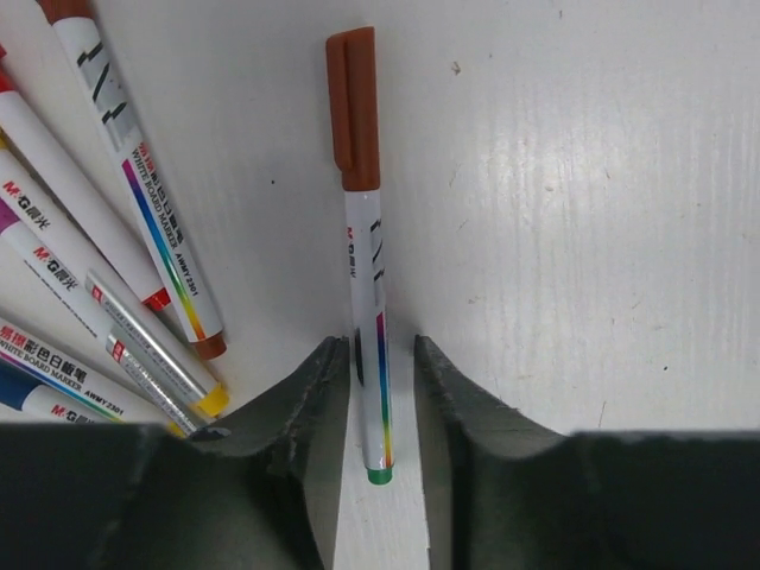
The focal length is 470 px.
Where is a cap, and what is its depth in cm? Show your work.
Position in the image: (349, 50)
Edges: (349, 31), (355, 190)
Apparent size = √((355 − 349)² + (190 − 31)²) = 159 px
True size ≈ 4.0 cm
Distance = focal length × true size ÷ apparent size = 470 × 4.0 ÷ 159 = 11.8 cm
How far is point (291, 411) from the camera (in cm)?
8.5
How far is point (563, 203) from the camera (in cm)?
13.5
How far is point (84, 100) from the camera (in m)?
0.131
